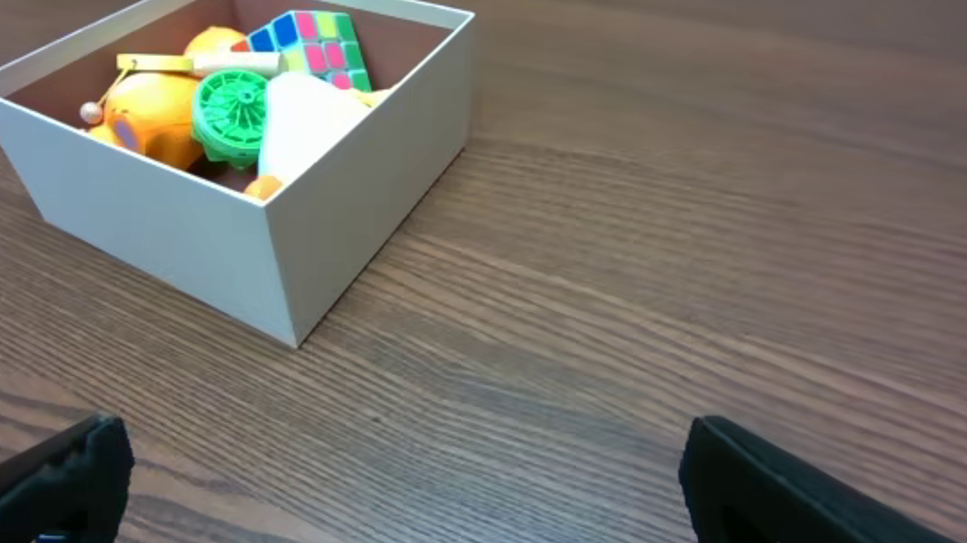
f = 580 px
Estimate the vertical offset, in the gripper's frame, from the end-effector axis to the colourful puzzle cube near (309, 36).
up: 3.6 centimetres

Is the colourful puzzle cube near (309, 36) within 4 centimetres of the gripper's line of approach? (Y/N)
N

